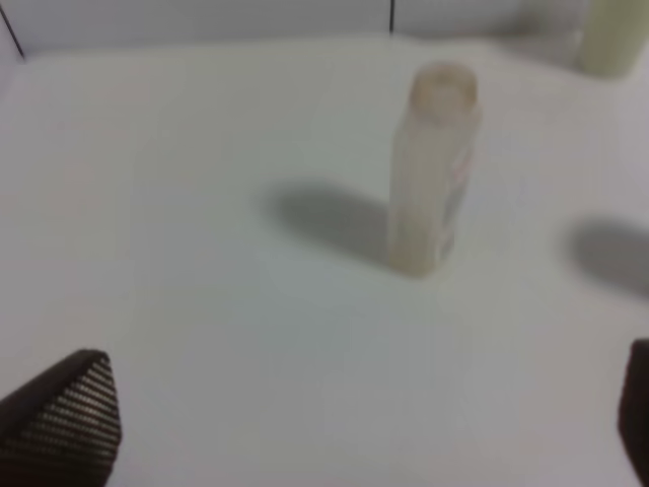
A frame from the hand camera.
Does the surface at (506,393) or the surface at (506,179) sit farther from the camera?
The surface at (506,179).
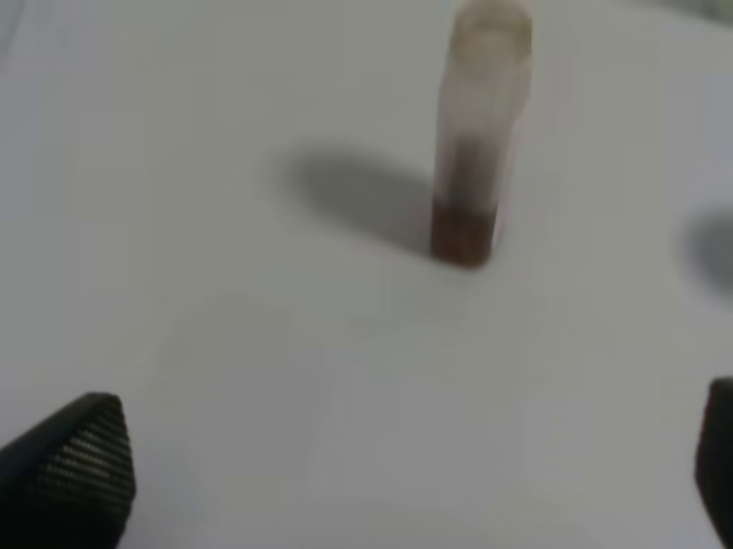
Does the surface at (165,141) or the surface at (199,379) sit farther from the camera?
The surface at (165,141).
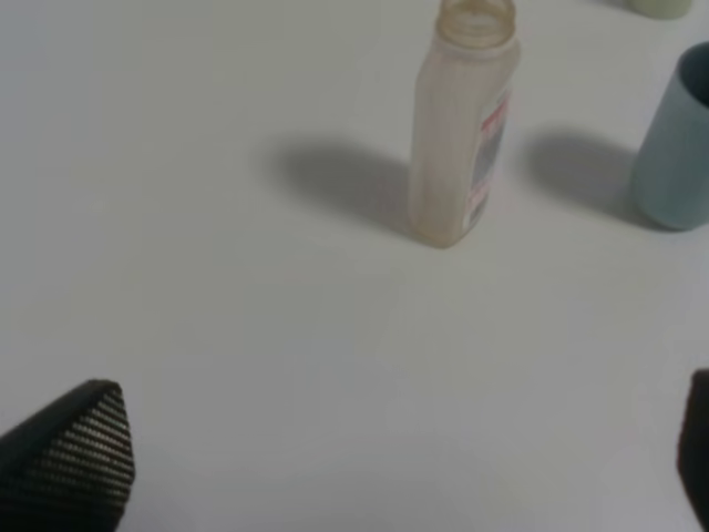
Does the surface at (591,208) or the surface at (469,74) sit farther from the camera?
The surface at (591,208).
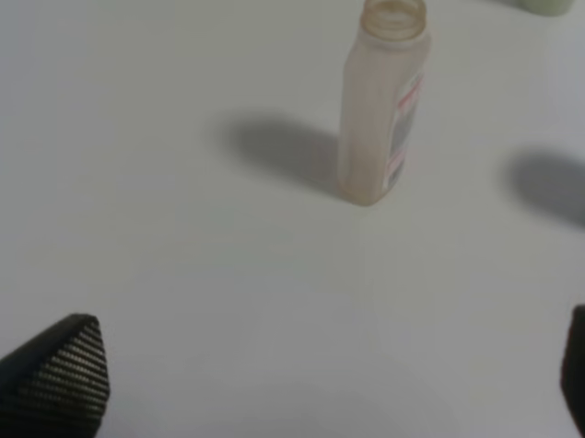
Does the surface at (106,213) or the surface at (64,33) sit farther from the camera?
The surface at (64,33).
